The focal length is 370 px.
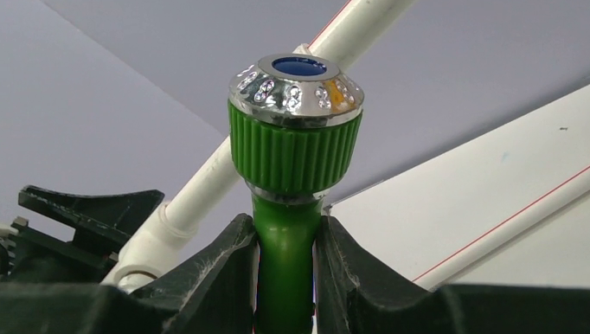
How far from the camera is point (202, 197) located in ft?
0.79

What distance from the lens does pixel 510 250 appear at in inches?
18.81

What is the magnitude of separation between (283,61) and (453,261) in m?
0.51

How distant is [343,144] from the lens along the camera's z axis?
0.10 meters

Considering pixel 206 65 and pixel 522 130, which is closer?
pixel 522 130

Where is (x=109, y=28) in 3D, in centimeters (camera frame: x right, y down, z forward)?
(-39.1, -29.0, 78.9)

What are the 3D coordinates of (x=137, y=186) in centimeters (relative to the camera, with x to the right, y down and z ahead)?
(-30.8, 3.9, 73.0)

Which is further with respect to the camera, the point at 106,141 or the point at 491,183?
the point at 106,141

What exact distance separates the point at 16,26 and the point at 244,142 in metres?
0.86

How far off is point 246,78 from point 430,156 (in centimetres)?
72.8

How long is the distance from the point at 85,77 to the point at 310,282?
812mm

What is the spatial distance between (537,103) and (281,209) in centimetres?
66.3

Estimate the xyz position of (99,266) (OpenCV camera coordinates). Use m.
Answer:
(-0.162, 0.083, 0.305)

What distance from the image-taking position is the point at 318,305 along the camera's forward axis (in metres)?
0.13

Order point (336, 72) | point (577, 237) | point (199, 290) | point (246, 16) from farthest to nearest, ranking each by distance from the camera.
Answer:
point (246, 16) > point (577, 237) > point (336, 72) > point (199, 290)

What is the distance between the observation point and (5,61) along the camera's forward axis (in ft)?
2.26

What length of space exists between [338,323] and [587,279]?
17.19 inches

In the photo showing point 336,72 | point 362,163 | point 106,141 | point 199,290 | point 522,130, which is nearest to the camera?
point 199,290

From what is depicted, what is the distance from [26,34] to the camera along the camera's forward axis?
732 millimetres

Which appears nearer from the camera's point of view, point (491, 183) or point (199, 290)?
point (199, 290)

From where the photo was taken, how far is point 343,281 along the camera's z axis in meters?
0.08

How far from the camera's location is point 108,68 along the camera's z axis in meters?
0.81

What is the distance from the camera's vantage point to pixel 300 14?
63.8cm
